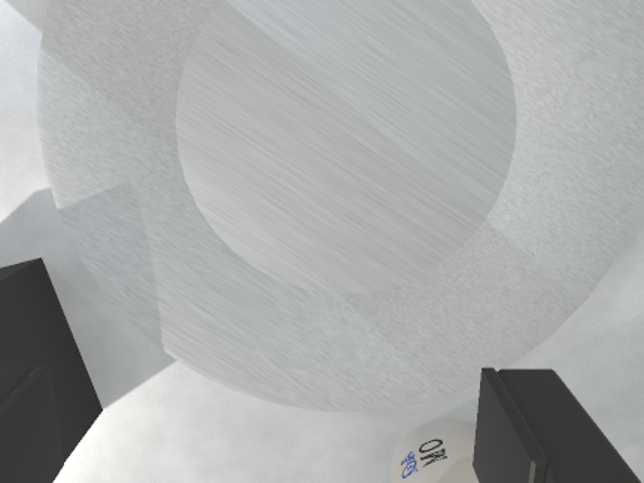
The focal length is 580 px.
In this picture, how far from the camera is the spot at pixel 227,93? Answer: Roughly 25.9 cm
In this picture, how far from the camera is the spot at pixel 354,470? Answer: Roughly 31.1 cm
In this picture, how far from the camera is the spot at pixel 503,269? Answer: Roughly 26.9 cm
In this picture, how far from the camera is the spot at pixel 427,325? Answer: Roughly 27.7 cm
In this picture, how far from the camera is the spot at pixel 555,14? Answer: Roughly 24.0 cm
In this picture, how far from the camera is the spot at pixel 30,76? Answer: Roughly 26.4 cm
